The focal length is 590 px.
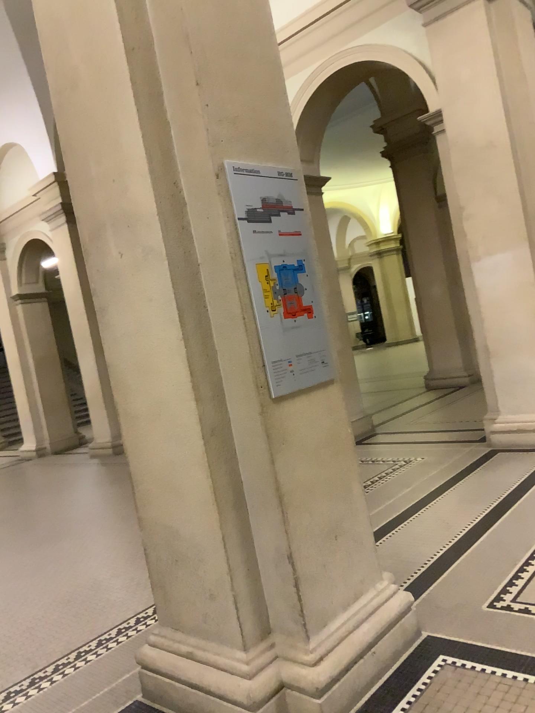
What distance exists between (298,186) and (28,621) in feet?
9.66

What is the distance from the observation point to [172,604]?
2506 millimetres

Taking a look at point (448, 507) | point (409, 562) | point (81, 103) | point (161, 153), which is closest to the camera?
point (161, 153)

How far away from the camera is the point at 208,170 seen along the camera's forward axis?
222cm

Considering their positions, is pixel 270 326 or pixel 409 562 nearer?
pixel 270 326

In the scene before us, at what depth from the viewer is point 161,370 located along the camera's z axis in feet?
7.61

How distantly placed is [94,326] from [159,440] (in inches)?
23.0

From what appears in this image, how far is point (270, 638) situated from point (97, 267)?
64.5 inches

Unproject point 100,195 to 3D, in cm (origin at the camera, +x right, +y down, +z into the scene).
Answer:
(-68, -63, 242)

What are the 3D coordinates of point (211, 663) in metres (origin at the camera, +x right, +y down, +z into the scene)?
(-0.21, 1.20, 2.26)

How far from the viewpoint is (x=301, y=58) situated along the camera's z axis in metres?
2.61

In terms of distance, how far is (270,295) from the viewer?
2303 millimetres

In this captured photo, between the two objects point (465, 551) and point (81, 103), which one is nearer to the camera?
point (81, 103)

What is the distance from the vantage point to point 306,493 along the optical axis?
232cm

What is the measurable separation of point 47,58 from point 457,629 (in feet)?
9.87

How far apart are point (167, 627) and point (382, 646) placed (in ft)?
2.96

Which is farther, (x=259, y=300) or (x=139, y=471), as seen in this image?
(x=139, y=471)

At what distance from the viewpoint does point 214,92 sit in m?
2.26

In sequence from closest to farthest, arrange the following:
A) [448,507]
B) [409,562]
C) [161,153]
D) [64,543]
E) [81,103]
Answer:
[161,153], [81,103], [409,562], [448,507], [64,543]

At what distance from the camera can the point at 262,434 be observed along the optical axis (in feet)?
7.29

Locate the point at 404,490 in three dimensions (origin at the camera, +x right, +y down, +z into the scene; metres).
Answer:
(1.06, 1.09, 4.59)

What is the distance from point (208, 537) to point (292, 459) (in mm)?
437

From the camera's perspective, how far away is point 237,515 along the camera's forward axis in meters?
2.27
